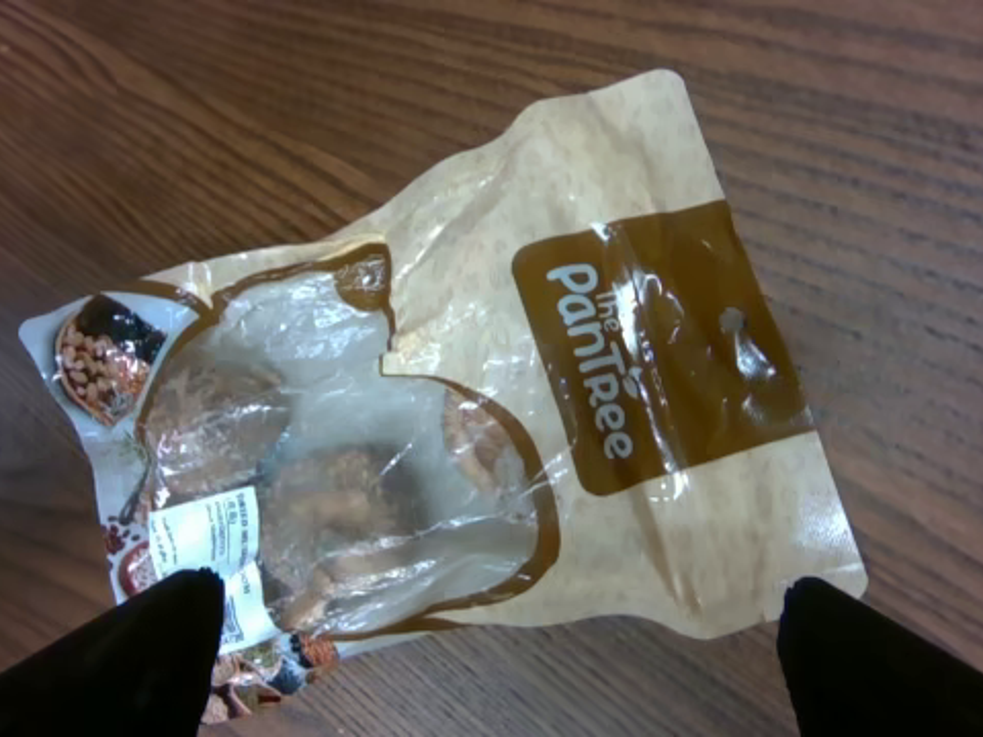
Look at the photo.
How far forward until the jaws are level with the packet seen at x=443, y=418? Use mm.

Something like 97 mm.

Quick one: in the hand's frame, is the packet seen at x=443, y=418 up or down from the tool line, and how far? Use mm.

Shift 23 mm down.

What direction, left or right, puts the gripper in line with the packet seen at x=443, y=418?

Left, judging by the image.

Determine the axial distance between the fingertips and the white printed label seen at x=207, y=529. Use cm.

Around 9.3 cm forward.

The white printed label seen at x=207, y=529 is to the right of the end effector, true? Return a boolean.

False

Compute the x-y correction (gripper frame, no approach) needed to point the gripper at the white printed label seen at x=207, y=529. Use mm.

You'd move 92 mm left and 60 mm down.

